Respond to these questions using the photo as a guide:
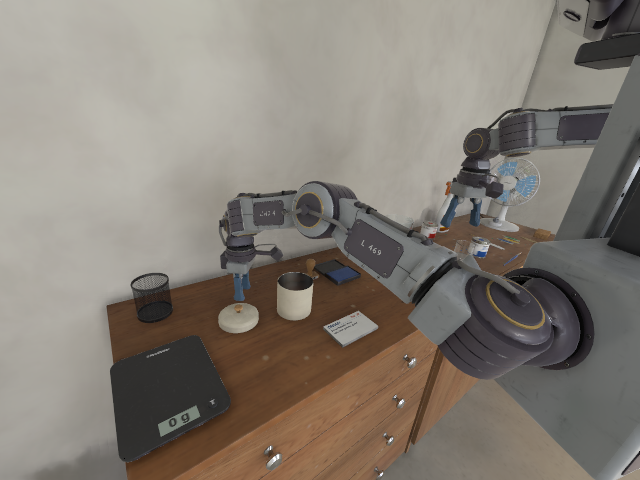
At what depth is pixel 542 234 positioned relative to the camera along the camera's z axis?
1.53m

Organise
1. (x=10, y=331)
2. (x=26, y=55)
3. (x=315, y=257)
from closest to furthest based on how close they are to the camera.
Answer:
(x=26, y=55) → (x=10, y=331) → (x=315, y=257)

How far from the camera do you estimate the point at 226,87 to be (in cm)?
74.1

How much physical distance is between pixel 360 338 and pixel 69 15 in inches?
35.65

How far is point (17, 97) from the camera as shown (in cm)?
53.2

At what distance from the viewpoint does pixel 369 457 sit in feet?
3.05

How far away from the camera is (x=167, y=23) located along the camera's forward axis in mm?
624

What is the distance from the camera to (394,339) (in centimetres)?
71.9

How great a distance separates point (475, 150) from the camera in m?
0.59

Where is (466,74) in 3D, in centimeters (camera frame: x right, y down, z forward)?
(70.0, -79.1, 134.6)

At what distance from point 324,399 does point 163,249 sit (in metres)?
0.58

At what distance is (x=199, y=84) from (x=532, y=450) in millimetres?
1935

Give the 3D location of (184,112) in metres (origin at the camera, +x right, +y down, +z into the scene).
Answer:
(-0.338, -0.318, 0.704)

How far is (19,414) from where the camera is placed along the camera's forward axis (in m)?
0.72

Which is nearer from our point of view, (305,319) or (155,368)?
(155,368)

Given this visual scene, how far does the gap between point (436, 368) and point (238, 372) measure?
2.480 ft

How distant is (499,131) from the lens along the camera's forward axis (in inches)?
21.82

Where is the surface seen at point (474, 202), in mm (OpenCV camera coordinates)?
(362, -88, 661)

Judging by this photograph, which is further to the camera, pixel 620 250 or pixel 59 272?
pixel 59 272

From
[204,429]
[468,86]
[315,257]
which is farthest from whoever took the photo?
[468,86]

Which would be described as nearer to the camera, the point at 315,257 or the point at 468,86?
the point at 315,257

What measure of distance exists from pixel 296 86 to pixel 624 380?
91.4cm

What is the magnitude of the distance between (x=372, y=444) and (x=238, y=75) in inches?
45.92
